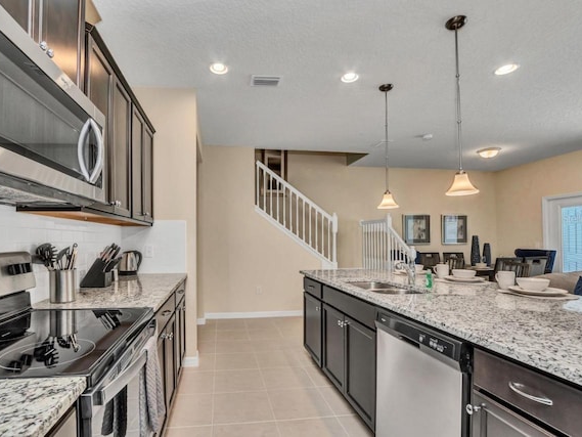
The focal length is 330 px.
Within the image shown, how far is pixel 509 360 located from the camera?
1081mm

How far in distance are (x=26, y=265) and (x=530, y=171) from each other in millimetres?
8130

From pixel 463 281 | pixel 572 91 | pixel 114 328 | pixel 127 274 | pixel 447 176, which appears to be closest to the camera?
pixel 114 328

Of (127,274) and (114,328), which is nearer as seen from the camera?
(114,328)

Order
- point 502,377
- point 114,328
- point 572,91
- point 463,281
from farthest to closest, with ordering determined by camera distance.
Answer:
point 572,91 → point 463,281 → point 114,328 → point 502,377

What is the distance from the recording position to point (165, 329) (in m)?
2.06

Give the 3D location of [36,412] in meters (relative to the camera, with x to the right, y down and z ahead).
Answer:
(-0.54, 0.41, 0.69)

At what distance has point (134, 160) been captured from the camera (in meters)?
2.54

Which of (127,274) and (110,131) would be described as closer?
(110,131)

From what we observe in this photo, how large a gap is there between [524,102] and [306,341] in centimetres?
355

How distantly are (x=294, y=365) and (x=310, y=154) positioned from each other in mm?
4547

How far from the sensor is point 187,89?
332 centimetres

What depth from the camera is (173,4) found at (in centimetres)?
210

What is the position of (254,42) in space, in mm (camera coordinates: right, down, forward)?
(-283, -1344, 2529)

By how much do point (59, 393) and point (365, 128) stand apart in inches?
176

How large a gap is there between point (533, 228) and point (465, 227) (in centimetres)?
125

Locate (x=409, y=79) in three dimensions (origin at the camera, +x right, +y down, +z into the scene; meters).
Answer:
(1.12, -1.32, 3.18)

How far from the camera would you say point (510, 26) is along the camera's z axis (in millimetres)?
2387

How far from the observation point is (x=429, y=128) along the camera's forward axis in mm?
4644

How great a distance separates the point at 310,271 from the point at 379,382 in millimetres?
1627

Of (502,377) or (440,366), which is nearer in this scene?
(502,377)

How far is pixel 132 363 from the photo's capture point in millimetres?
1260

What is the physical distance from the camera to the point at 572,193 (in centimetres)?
588
